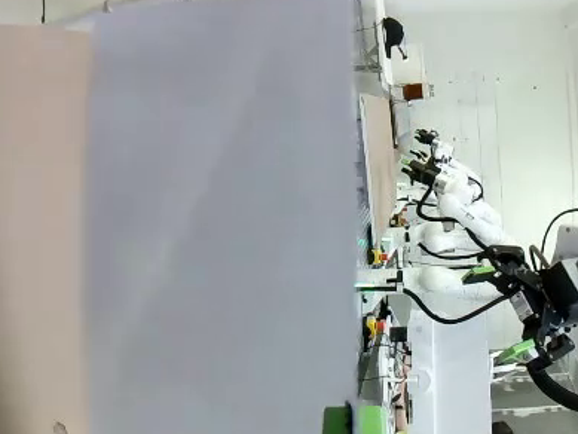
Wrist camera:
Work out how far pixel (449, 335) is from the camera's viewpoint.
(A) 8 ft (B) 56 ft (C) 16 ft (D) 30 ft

(A)

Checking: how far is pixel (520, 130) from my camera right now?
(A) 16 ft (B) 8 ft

(A)

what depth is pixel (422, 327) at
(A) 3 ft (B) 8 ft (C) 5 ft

(B)

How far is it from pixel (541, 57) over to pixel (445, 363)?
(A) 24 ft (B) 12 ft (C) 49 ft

(B)

